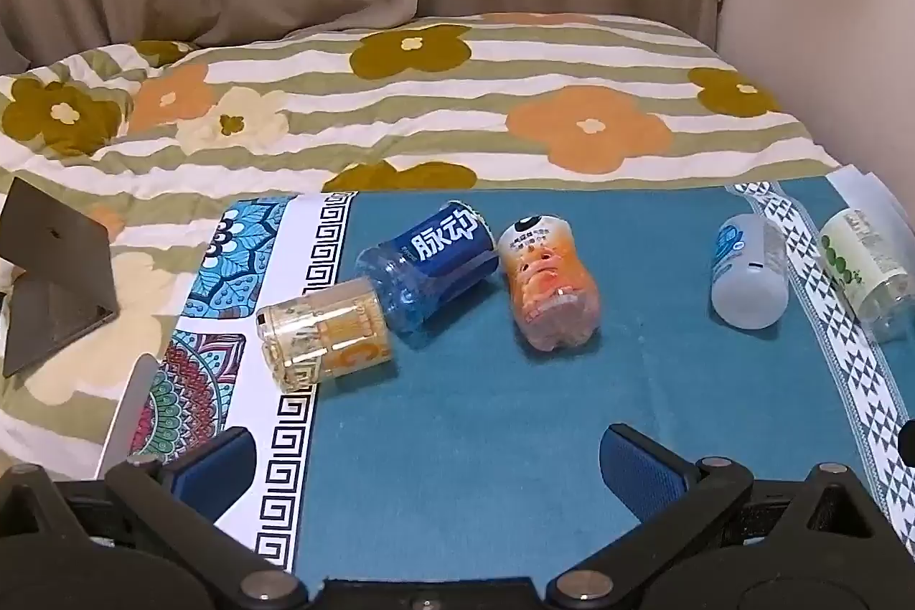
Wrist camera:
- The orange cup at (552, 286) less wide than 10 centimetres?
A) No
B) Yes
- B) Yes
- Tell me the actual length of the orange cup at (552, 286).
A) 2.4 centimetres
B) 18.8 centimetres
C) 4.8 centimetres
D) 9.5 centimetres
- D) 9.5 centimetres
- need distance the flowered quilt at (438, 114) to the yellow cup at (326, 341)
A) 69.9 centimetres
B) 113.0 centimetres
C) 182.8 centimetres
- A) 69.9 centimetres
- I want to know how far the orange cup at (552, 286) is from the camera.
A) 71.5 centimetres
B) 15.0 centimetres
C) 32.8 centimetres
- C) 32.8 centimetres
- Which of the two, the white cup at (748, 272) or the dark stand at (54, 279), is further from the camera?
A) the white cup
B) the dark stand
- B) the dark stand
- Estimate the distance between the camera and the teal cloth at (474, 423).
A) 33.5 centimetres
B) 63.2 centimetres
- A) 33.5 centimetres
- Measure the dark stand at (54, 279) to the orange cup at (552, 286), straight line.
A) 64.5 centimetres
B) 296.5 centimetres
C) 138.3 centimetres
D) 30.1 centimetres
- A) 64.5 centimetres
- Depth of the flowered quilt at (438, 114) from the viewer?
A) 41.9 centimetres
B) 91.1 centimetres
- B) 91.1 centimetres
